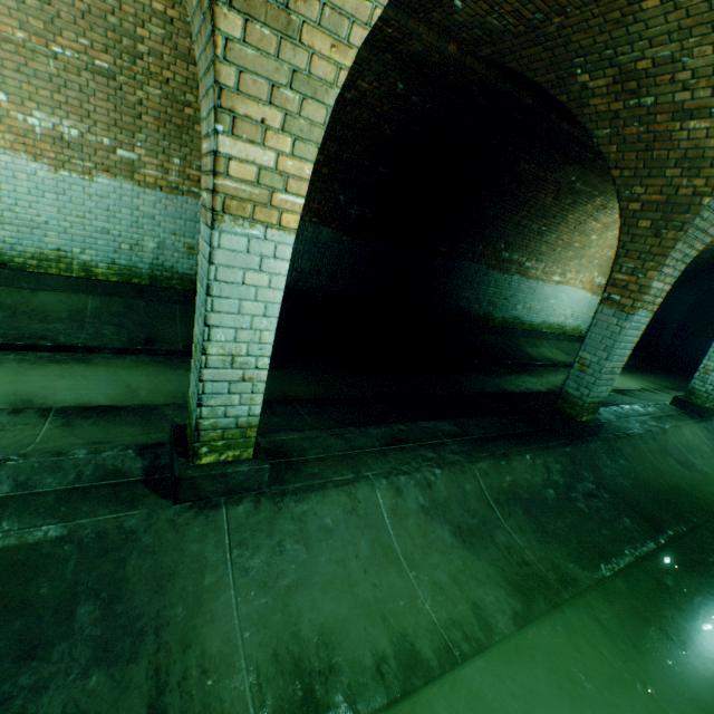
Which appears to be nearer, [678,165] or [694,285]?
[678,165]

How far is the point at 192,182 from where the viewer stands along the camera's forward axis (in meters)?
5.95

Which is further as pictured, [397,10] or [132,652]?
[397,10]

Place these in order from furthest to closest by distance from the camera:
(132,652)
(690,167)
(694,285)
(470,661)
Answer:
(694,285), (690,167), (470,661), (132,652)

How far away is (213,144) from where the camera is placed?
5.85 feet

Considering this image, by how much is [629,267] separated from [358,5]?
4505 mm

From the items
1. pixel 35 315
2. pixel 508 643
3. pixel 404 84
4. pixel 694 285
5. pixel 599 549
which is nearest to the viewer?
pixel 508 643

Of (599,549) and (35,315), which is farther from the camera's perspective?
(35,315)

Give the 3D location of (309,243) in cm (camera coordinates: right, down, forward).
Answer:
(-97, -232, 732)

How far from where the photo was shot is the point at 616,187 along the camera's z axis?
4469 millimetres

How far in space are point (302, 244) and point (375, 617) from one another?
645 centimetres

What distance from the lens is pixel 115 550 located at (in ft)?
6.86

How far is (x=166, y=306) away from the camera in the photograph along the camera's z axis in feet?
20.7

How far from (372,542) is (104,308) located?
5.61 metres

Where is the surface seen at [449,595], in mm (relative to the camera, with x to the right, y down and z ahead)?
(680, 1760, 2639)

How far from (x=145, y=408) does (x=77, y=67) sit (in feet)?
15.2

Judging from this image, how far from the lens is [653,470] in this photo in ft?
17.3

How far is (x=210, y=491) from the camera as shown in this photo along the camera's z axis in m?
2.49

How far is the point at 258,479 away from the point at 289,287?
5.45 metres

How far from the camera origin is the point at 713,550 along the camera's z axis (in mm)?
4164

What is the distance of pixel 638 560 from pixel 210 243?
4.80m

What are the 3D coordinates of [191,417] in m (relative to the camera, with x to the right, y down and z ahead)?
(-1.19, 0.44, 2.57)

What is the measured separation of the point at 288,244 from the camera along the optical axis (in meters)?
2.14
